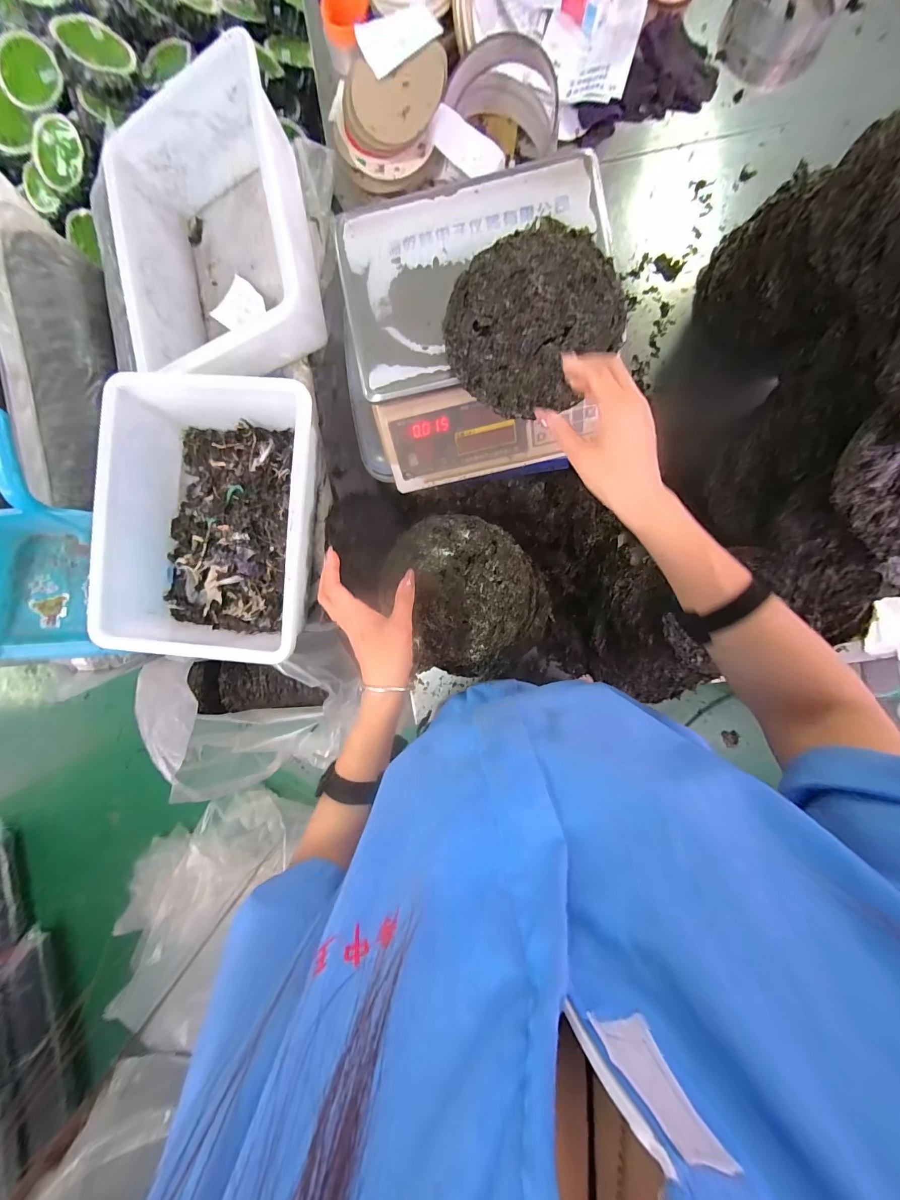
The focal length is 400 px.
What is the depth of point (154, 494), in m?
0.49
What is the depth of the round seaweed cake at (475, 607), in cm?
52.9
